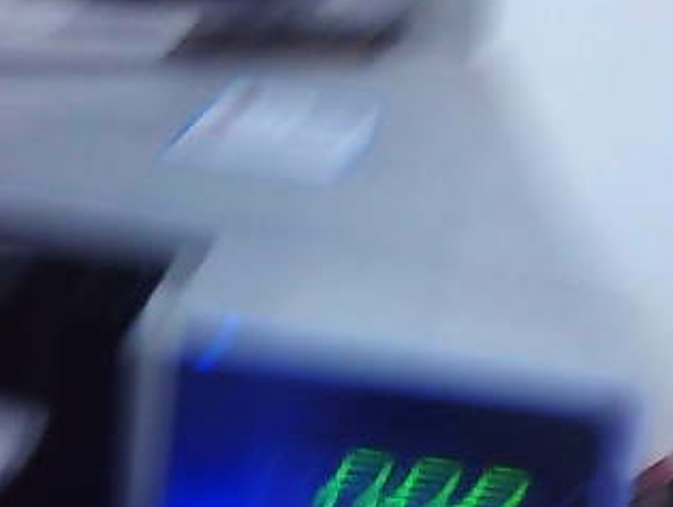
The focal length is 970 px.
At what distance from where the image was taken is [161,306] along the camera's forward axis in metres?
0.160

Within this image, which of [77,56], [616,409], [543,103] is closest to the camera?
[616,409]

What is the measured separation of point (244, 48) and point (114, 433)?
0.679 feet

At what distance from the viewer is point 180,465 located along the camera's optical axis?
0.526ft

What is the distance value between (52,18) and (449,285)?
17.0 cm

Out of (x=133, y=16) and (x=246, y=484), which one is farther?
(x=133, y=16)

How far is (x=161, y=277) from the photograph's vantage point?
170 mm

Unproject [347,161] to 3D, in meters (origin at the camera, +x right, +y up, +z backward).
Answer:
(0.003, 0.023, -0.241)

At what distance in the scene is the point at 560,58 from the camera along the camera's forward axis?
54.7 centimetres

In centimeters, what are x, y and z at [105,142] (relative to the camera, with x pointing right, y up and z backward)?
(-5.1, 2.5, -22.9)

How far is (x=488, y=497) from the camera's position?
6.26 inches

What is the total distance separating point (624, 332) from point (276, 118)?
0.430 feet

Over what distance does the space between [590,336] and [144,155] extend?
11.1cm

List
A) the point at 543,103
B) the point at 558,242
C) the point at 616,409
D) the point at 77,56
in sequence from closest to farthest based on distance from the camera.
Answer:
1. the point at 616,409
2. the point at 558,242
3. the point at 77,56
4. the point at 543,103

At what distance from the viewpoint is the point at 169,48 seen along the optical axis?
315mm

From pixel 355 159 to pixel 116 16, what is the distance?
10.5cm

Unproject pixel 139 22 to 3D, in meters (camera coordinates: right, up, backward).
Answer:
(-0.059, 0.070, -0.306)

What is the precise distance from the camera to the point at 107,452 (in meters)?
0.155

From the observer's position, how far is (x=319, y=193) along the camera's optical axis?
0.710 ft

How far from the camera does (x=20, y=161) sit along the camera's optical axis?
0.210 meters

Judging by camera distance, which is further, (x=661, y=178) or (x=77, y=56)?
(x=661, y=178)

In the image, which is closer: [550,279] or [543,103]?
[550,279]
